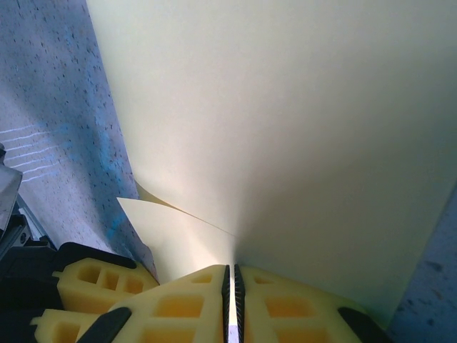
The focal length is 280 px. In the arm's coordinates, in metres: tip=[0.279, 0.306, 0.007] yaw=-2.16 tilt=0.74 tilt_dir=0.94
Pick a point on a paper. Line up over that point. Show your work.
Paper: pixel (285, 121)
Where the gripper would land: (238, 274)
Error right in the image ~ 0.015 m
Error up in the image ~ 0.055 m
Image right, in the arm's axes = (cos(yaw), sin(yaw)) = (cos(-2.16), sin(-2.16)) = (-0.556, -0.831)
Image up, in the arm's axes = (-sin(yaw), cos(yaw)) = (0.831, -0.556)
Move = error right * image right + error up * image up = 0.015 * (-0.556, -0.831) + 0.055 * (0.831, -0.556) = (0.037, -0.043) m
New position = tip + move = (0.279, 0.306) + (0.037, -0.043) = (0.316, 0.263) m
Length of the move = sqrt(0.037**2 + (-0.043)**2) = 0.057 m
Lined up already (within 0.02 m)? 0.057 >= 0.02, so no
